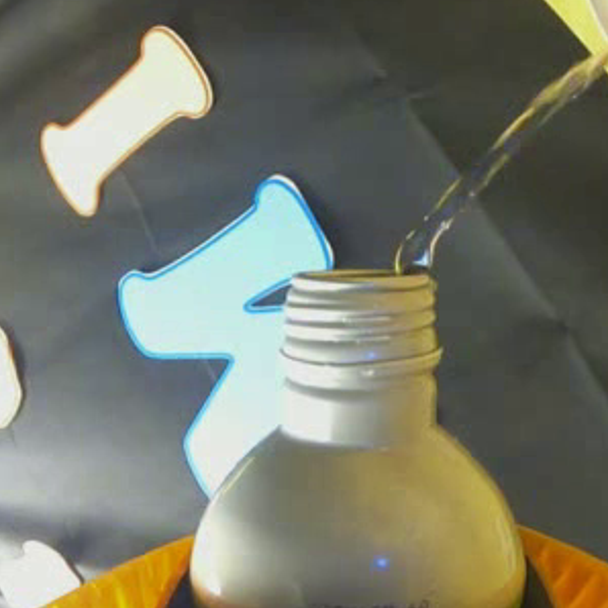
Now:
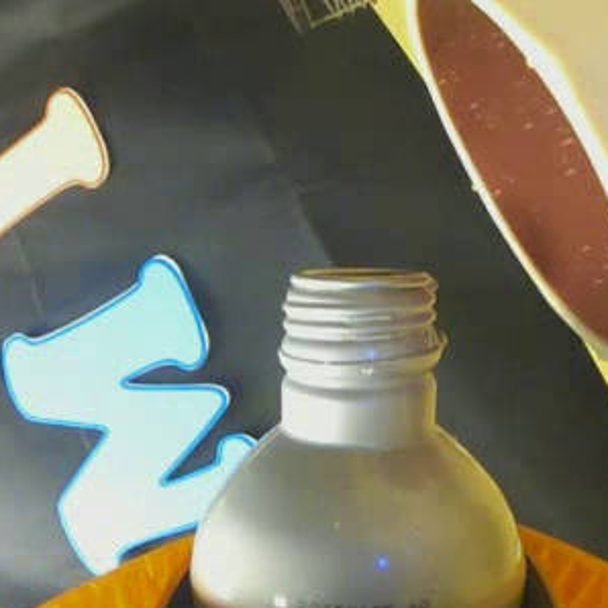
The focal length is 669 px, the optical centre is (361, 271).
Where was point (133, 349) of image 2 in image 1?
[254, 272]
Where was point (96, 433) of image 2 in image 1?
[221, 362]
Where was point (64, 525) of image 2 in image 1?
[190, 464]
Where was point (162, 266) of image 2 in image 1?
[277, 186]
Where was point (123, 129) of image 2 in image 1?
[222, 59]
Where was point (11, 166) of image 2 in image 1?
[110, 108]
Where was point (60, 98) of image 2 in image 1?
[154, 37]
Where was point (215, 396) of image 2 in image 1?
hidden
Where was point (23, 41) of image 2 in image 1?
out of view
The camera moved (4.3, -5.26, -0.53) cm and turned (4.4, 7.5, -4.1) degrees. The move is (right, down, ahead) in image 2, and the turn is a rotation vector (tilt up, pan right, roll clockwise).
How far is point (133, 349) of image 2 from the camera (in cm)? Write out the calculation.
In image 1: (254, 272)
Lens distortion: too large to triangulate
Depth by eye ≈ 70.2 cm
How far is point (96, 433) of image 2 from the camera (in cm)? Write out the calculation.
In image 1: (221, 362)
Lens distortion: too large to triangulate
Depth by eye ≈ 69.1 cm
